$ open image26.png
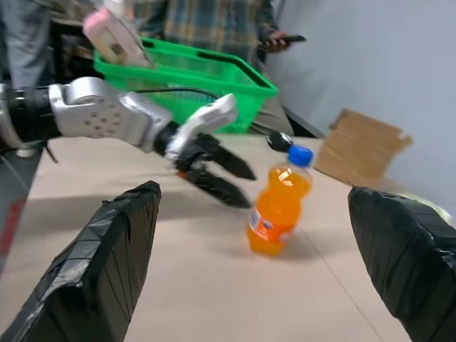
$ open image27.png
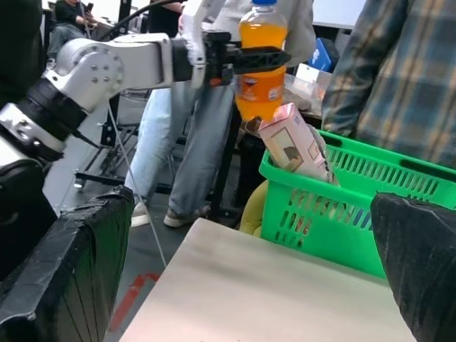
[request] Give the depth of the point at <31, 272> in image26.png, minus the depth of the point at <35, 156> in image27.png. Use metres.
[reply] -0.050
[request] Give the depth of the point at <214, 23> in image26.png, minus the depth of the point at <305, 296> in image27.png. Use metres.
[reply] 0.448
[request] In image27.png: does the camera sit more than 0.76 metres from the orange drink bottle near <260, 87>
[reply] no
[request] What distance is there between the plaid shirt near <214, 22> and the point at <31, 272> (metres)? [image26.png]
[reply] 0.882
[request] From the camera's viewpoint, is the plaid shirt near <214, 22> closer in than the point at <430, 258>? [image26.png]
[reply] no
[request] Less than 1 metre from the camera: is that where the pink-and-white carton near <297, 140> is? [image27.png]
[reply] yes
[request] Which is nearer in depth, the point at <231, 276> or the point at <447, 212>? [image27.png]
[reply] point at <447, 212>
